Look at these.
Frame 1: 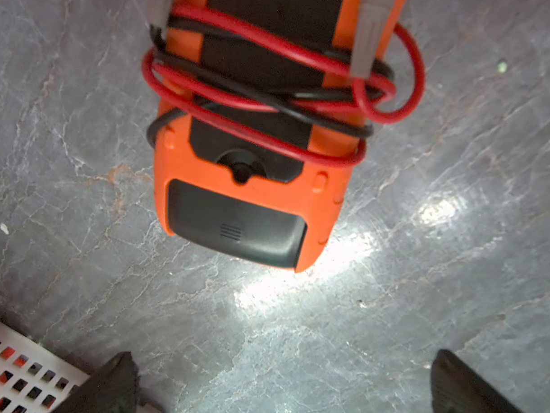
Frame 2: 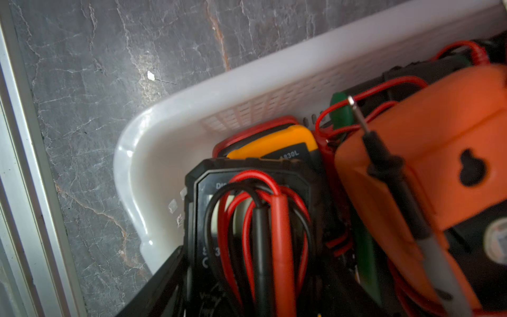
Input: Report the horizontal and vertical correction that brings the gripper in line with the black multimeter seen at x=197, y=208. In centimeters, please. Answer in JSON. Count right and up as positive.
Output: {"right_cm": -2.4, "up_cm": 3.4}
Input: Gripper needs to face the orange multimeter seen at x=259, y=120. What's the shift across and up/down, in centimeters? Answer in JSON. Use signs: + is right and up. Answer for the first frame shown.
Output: {"right_cm": -0.8, "up_cm": 6.4}
